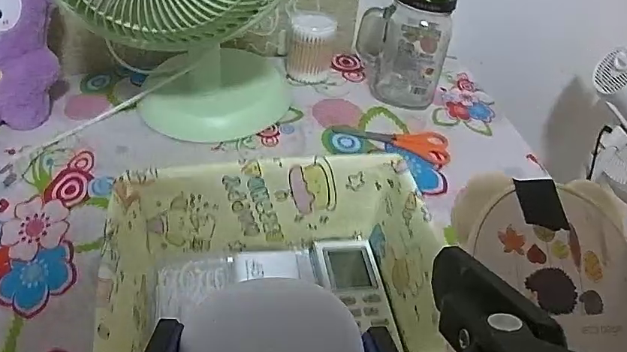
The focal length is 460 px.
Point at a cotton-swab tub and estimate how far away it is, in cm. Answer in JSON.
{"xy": [311, 41], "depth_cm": 50.0}
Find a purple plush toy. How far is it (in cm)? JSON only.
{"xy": [1, 35], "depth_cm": 40.3}
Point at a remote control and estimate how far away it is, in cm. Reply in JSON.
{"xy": [351, 271], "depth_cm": 32.8}
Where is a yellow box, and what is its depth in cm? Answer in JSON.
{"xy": [129, 230], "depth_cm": 28.3}
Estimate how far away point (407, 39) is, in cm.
45.1
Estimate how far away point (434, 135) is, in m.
0.484
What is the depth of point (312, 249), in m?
0.344
